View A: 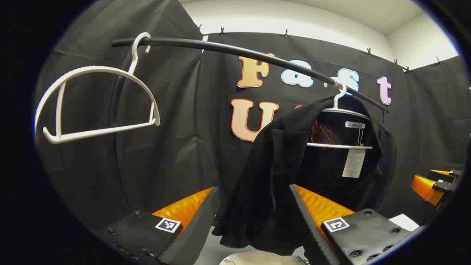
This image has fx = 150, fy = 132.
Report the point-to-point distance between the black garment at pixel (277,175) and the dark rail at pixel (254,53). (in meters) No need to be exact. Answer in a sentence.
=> The dark rail at pixel (254,53) lies at a distance from the black garment at pixel (277,175) of about 0.29 m.
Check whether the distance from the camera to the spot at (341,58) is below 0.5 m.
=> no
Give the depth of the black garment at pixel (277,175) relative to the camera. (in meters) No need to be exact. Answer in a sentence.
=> The depth of the black garment at pixel (277,175) is 0.30 m.
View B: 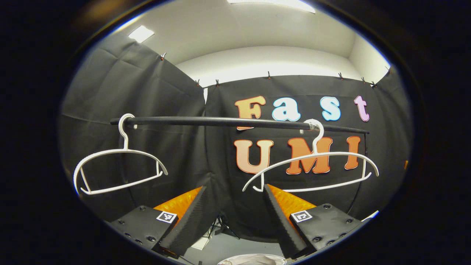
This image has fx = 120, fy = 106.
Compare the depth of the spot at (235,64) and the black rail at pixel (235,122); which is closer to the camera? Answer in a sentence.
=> Weighing the spot at (235,64) against the black rail at pixel (235,122) for camera distance, the nearer is the black rail at pixel (235,122).
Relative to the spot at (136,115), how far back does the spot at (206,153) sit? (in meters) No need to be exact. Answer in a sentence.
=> The depth offset of the spot at (206,153) relative to the spot at (136,115) is 0.53 m.
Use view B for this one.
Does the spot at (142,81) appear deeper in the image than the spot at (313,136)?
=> no
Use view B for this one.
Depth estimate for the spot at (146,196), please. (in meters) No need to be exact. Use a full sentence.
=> The distance between the camera and the spot at (146,196) comes out to 0.45 m.
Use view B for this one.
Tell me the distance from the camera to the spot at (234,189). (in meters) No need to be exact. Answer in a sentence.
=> The photo places the spot at (234,189) at a depth of 0.90 m.
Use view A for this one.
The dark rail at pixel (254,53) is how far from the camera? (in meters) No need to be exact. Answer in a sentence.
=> The dark rail at pixel (254,53) appears at a camera distance of 0.24 m.
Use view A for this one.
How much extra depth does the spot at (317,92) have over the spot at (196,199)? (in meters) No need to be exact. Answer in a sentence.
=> The spot at (317,92) sits deeper in the scene than the spot at (196,199), by 0.69 m.
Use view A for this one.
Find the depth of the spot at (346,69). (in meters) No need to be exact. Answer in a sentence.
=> Seen from the camera, the spot at (346,69) lies at a depth of 0.77 m.
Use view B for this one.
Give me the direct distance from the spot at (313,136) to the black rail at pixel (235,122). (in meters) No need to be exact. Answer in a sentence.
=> The straight-line distance between the spot at (313,136) and the black rail at pixel (235,122) is 0.73 m.
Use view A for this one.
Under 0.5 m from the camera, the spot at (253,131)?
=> no
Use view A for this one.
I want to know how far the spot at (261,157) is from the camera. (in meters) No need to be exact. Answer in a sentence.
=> In camera coordinates, the spot at (261,157) has a depth of 0.33 m.
